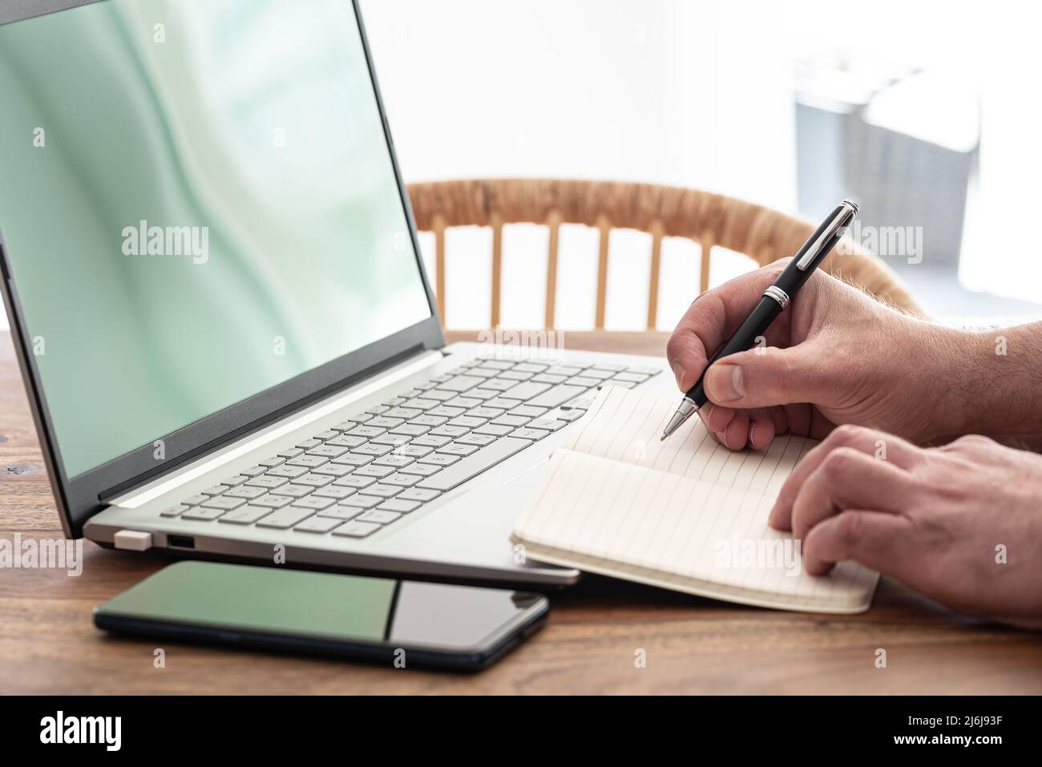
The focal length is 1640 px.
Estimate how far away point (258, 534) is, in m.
0.603
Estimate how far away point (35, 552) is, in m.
0.639
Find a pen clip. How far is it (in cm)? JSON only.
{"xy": [826, 235], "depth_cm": 69.7}
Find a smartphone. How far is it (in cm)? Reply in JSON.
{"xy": [329, 613], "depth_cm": 55.1}
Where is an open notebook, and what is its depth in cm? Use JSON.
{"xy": [677, 512], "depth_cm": 60.0}
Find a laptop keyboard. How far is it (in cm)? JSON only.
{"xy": [409, 446], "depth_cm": 68.7}
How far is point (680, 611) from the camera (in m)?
0.571
